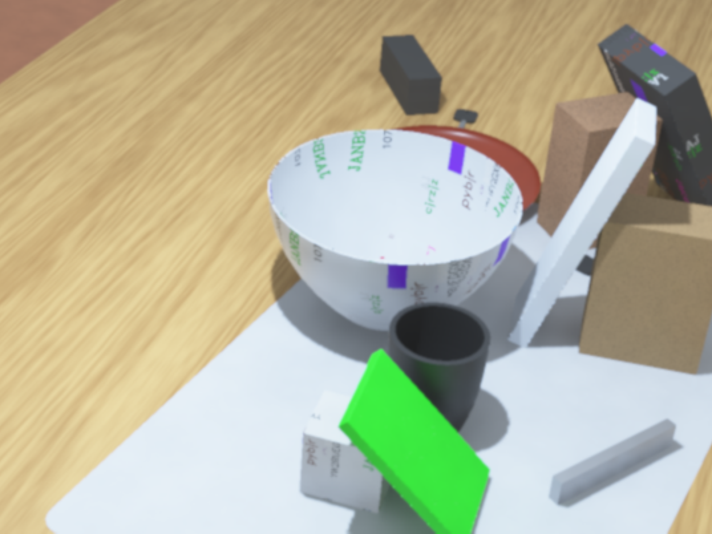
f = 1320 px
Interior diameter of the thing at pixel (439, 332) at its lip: 6.2 cm
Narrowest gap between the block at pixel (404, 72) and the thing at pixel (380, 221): 23.1 cm
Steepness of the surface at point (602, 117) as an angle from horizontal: 0 deg
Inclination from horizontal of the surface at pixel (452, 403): 84 deg
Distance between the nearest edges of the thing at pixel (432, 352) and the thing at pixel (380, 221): 1.2 cm
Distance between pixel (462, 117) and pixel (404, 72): 7.5 cm
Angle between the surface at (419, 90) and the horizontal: 90 deg
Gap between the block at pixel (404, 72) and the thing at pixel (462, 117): 1.6 cm
